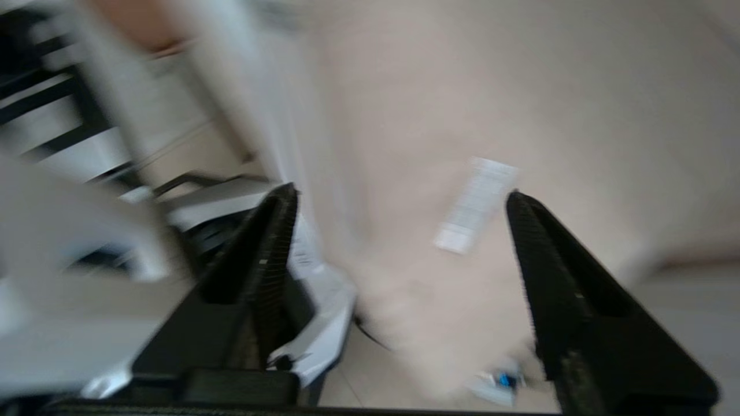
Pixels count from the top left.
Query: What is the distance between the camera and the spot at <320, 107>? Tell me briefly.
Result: The spot at <320, 107> sits about 29.4 cm away.
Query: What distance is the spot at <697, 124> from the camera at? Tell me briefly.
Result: Approximately 28.2 cm.
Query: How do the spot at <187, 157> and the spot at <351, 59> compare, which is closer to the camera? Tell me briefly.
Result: The spot at <351, 59> is closest.
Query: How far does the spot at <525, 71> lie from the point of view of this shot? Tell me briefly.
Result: 29.6 cm.
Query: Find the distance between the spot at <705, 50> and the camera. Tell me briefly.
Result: The depth is 29.5 cm.
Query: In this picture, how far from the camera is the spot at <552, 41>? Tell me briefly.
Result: Roughly 30.1 cm from the viewpoint.
